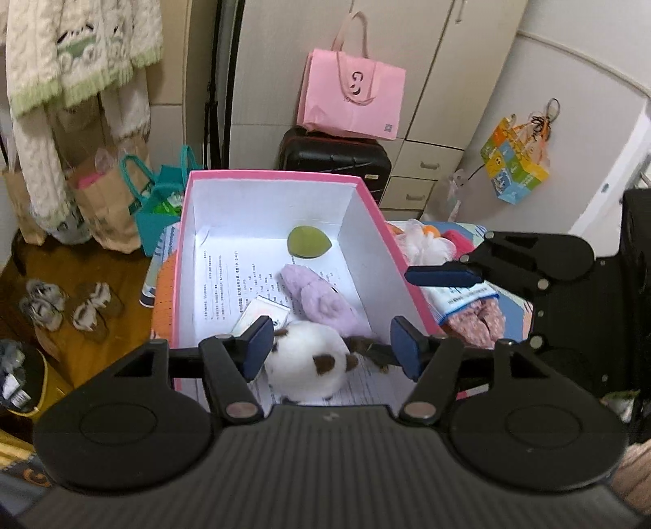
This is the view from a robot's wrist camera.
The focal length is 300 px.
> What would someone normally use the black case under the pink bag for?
It looks like a suitcase, which is used for carrying clothes and belongings when travelling.
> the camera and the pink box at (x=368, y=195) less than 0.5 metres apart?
Yes.
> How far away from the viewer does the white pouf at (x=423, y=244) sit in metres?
It's 0.412 metres away.
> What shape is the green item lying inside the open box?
It is a rounded leaf shape that comes to a slight point.
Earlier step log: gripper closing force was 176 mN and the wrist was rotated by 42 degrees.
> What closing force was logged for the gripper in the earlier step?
The logged closing force was 176 mN.
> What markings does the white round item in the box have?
It has dark brown patches on its white surface.
